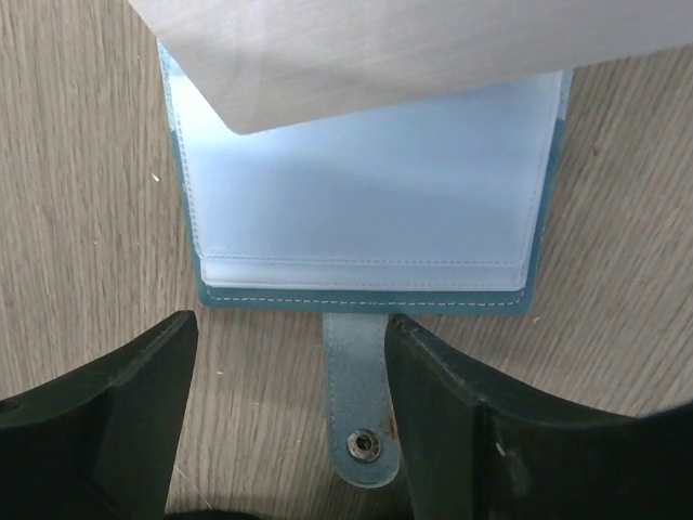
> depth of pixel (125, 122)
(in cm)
approximately 13.2 centimeters
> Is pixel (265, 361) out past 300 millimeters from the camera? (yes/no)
no
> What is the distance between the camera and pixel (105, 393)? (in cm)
approximately 7.8 centimeters
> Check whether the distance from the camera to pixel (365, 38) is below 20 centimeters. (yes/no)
yes
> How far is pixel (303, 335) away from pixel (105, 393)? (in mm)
approximately 89 millimeters
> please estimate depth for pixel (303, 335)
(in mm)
approximately 162 millimeters
